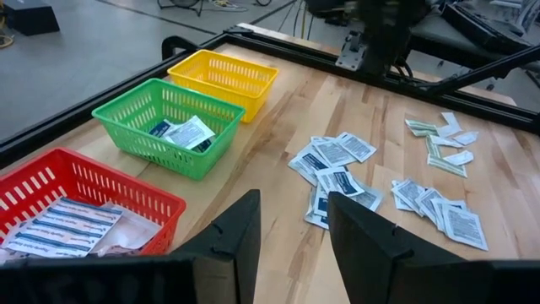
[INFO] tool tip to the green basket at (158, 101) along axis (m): 0.31
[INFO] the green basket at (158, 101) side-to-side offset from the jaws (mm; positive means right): -180
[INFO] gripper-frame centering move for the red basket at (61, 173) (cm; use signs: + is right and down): -22, 5
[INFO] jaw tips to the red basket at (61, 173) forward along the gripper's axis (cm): 15
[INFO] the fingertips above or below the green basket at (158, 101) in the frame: below
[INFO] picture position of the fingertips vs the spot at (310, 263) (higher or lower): higher
